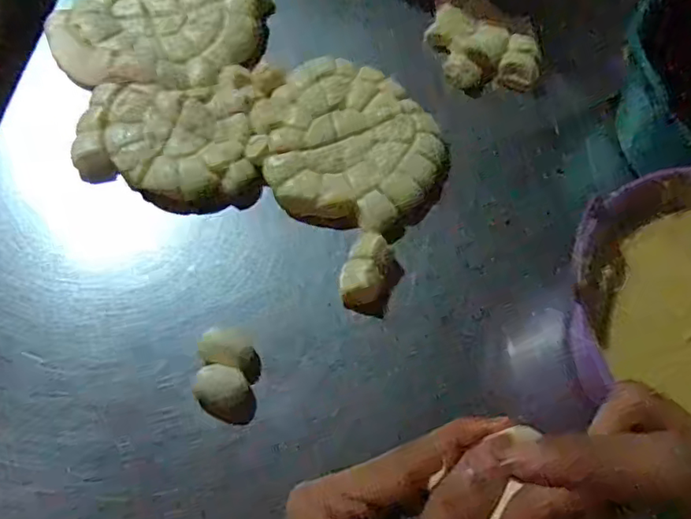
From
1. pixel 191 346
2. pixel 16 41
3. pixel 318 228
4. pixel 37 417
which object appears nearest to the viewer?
pixel 37 417

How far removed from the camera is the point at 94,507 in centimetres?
46.0

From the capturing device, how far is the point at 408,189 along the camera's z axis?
60.6 cm

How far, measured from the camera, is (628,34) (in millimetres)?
612

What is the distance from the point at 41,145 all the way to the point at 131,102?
0.107 m

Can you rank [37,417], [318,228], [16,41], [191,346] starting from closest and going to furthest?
[37,417], [191,346], [318,228], [16,41]

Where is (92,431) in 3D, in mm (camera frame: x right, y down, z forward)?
(-213, 145, 484)

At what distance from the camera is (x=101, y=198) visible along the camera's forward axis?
0.604 m

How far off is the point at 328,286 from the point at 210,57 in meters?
0.314

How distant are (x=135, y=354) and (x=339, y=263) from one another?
214 mm

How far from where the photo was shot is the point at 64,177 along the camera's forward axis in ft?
2.004

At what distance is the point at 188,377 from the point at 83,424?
0.093m

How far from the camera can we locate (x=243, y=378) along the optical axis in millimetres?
527

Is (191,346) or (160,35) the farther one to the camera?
(160,35)

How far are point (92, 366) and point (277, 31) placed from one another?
0.494 meters

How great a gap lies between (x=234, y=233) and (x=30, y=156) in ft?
0.787

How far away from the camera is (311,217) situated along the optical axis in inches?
23.85

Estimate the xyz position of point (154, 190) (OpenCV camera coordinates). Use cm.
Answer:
(-19.9, -7.2, 59.8)

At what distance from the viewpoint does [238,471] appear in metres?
0.500

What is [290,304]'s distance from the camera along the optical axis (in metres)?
0.572

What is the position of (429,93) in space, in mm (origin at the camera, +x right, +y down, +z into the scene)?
(111, -220, 760)

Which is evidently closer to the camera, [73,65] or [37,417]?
[37,417]
